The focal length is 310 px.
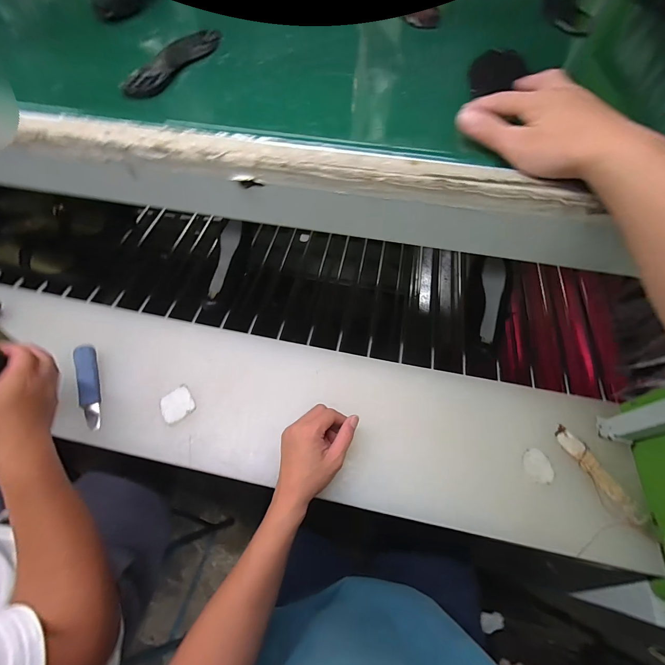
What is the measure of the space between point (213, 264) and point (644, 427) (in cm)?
80.5

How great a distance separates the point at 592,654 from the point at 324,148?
906 mm

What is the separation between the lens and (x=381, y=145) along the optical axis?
34.6 cm

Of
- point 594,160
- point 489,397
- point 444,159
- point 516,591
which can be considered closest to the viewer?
point 594,160

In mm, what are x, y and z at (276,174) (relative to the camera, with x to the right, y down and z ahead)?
(-60, -169, 330)

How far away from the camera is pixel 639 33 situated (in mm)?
642

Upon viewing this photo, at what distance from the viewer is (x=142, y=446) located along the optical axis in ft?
1.54

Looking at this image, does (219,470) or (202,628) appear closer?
(202,628)

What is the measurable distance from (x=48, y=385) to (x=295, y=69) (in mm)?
562

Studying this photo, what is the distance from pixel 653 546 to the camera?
1.364ft

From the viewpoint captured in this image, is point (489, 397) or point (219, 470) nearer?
point (219, 470)

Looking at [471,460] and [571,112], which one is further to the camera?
[471,460]

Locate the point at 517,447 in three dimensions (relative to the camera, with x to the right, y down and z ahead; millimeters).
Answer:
(288, 180, 477)

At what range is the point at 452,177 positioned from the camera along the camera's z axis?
0.30 metres

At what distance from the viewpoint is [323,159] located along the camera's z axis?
0.32m

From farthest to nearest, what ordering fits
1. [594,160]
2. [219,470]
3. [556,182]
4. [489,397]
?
[489,397] → [219,470] → [556,182] → [594,160]

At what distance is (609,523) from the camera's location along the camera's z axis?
0.42m

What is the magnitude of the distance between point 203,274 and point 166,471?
1.573 feet

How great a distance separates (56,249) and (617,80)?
1287mm

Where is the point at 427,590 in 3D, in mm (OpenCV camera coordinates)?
(176, 483, 568)

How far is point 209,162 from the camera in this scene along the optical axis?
32.8cm

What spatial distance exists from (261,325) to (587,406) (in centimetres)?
61.0

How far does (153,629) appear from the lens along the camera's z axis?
910 millimetres
